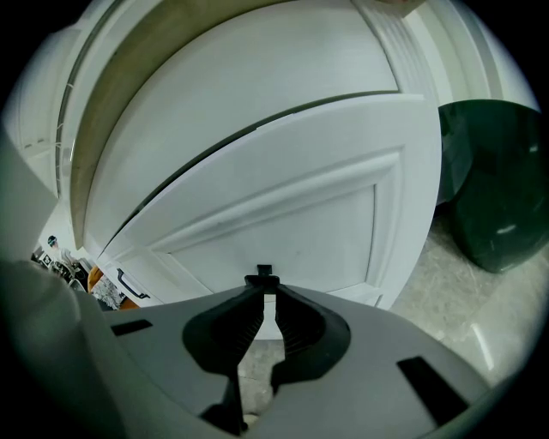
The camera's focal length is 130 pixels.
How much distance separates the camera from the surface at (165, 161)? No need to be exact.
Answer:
8cm.
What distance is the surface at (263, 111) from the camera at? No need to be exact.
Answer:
6cm.
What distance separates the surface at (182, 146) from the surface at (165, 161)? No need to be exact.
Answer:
2cm.
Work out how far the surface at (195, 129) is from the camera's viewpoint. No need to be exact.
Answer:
7cm.
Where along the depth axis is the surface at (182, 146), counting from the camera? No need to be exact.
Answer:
7cm.
